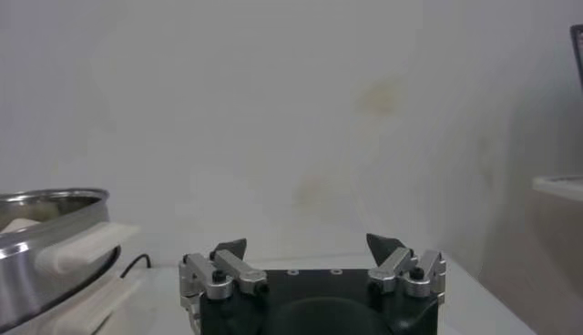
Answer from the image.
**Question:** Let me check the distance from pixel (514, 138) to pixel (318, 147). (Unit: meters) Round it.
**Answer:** 0.39 meters.

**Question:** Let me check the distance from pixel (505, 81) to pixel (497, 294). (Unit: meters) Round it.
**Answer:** 0.45 meters.

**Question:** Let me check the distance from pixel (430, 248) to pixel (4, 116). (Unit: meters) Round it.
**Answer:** 0.92 meters.

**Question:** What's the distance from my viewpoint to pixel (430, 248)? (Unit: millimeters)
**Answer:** 637 millimeters.

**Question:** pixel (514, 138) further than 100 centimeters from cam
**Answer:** Nope.

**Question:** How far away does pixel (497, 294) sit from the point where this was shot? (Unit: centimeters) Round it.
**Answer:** 65 centimeters.

